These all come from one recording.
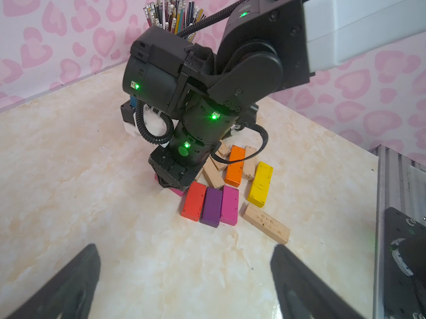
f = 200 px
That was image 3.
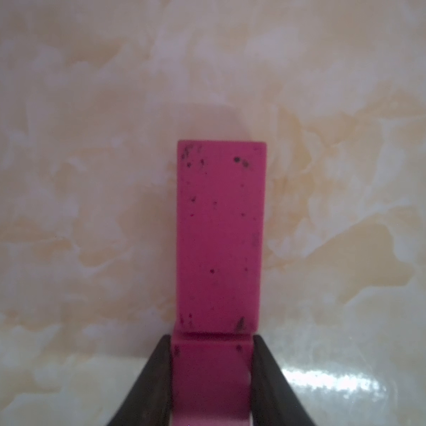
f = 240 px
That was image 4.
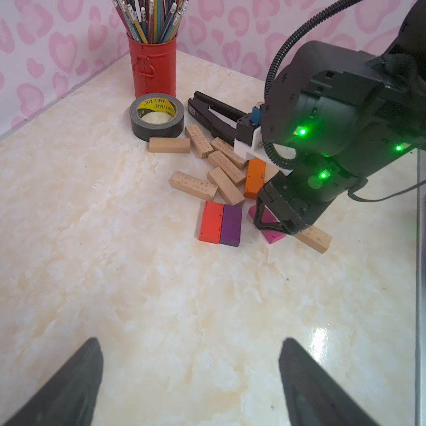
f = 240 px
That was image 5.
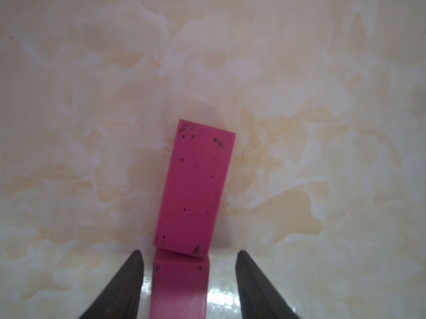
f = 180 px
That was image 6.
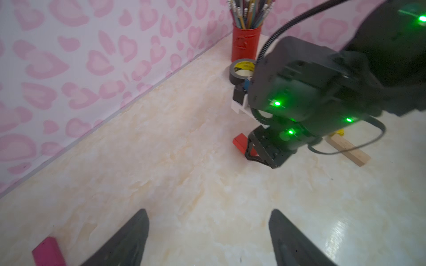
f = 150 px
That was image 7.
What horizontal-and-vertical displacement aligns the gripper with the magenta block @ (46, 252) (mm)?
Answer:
Aligning the claw with the magenta block @ (46, 252) in the gripper's frame takes 290 mm to the left and 214 mm down.
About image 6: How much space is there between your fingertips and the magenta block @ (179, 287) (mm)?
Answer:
The distance separating the magenta block @ (179, 287) from the fingertips is 17 mm.
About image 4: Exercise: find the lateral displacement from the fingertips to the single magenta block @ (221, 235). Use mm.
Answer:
Compared with the fingertips, the single magenta block @ (221, 235) sits off to the side by 3 mm to the right.
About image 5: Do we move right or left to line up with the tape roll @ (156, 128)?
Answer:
For alignment with the tape roll @ (156, 128), the direction of travel is left.
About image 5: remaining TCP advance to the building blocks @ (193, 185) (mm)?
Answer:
Depth-wise, along the approach, the building blocks @ (193, 185) lie in front of the fingers by 310 mm.
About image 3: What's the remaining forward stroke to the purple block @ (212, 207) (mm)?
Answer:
The gripper's remaining advance to be level with the purple block @ (212, 207) is 186 mm.
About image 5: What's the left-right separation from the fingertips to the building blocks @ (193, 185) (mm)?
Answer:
I need to move sideways to line up with the building blocks @ (193, 185), and the move is 3 mm to the right.
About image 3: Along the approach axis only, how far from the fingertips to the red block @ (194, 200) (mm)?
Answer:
Along the gripper's pointing direction, the red block @ (194, 200) lies ahead of the fingertips by 193 mm.
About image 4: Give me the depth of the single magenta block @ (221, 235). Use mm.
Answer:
From where the picture was taken, the single magenta block @ (221, 235) is about 75 mm away.
